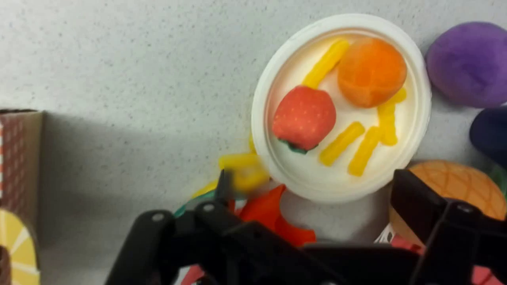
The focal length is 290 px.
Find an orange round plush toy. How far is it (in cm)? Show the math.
Pixel: (372, 73)
Opposite edges: (347, 50), (393, 96)
Span in pixels = sqrt((393 - 347)**2 + (96 - 50)**2) = 65 px
Physical span ~ 5.3 cm
Distance from the camera = focal length * physical span / span in pixels = 290 * 5.3 / 65 = 23.6 cm
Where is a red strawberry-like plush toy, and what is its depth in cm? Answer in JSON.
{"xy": [305, 114], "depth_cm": 22.9}
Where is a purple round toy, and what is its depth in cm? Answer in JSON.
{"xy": [467, 65], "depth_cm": 23.2}
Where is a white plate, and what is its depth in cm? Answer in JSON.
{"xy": [260, 111], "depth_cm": 25.5}
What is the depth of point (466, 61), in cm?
23.3
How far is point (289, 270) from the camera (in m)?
0.076
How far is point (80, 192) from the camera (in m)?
0.268
